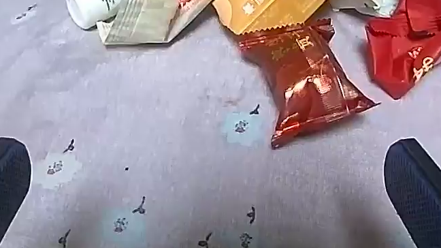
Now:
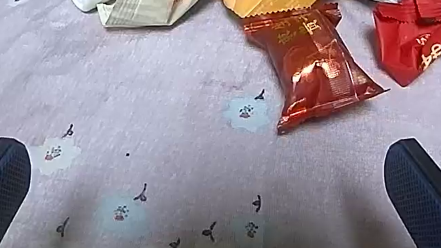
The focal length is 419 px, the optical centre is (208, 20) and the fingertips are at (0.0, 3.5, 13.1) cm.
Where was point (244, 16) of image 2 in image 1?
[239, 33]
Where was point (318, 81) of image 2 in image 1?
[310, 96]
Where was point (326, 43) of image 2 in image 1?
[318, 59]
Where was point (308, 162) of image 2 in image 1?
[301, 175]
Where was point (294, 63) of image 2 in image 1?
[286, 79]
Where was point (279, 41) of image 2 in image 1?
[272, 57]
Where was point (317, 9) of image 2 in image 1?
[310, 25]
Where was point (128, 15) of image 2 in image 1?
[126, 33]
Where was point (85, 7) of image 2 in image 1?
[85, 25]
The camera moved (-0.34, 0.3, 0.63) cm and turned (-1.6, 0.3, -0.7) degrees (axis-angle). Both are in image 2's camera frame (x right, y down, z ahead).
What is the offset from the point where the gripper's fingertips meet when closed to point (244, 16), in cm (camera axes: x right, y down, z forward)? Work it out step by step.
Same point in image 1: (239, 33)
Lens distortion: small
Corrected for the turn = (239, 33) rotated by (1.6, -0.3, 0.7) degrees = (237, 22)
Disparity in x = 237 − 244 = -7 px, too small to triangulate
Depth by eye ≈ 22.8 cm
Right of the camera = (x − centre x) × depth ÷ focal length = (244 − 208) × 22.8 ÷ 419 = 2.0 cm
Down from the camera = (y − centre y) × depth ÷ focal length = (16 − 20) × 22.8 ÷ 419 = -0.2 cm
From the fingertips = (right, down, depth) − fingertips = (2.0, -0.2, 22.8) − (0.0, 3.5, 13.1) = (2.0, -3.7, 9.7) cm
Between the fingers? no
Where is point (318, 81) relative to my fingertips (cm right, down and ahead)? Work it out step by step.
Same point in image 1: (310, 96)
Lens distortion: small
Corrected for the turn = (310, 96) rotated by (1.6, -0.3, 0.7) degrees = (306, 85)
Disparity in x = 306 − 318 = -12 px
Pixels from centre = 306 − 208 = 98 px
Depth = (focal length × move right − pixels from centre × move ahead) ÷ disparity = (419 × (-0.34) − 98 × 0.63) ÷ (-12) = (-142.46 − 61.74) ÷ (-12) = -204.2 ÷ (-12) = 17.0 cm
Right of the camera ≈ 4.6 cm
Down from the camera ≈ 2.6 cm
From the fingertips = (right, down, depth) − fingertips = (4.6, 2.6, 17.0) − (0.0, 3.5, 13.1) = (4.6, -0.9, 3.9) cm
Between the fingers? no
